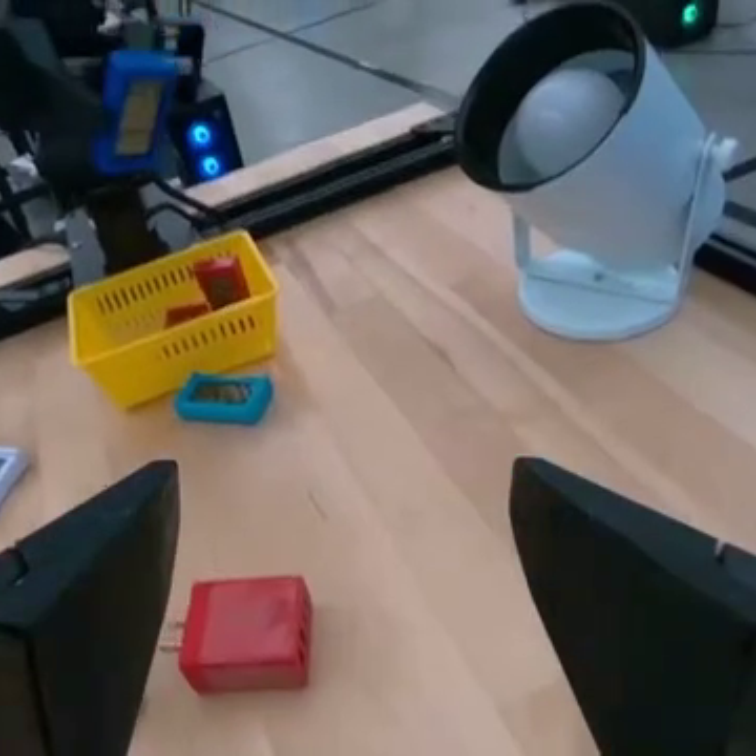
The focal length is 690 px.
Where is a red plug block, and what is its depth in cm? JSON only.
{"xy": [246, 622], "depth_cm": 31.4}
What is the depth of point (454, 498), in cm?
37.1
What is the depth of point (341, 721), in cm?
29.5
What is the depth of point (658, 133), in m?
0.347
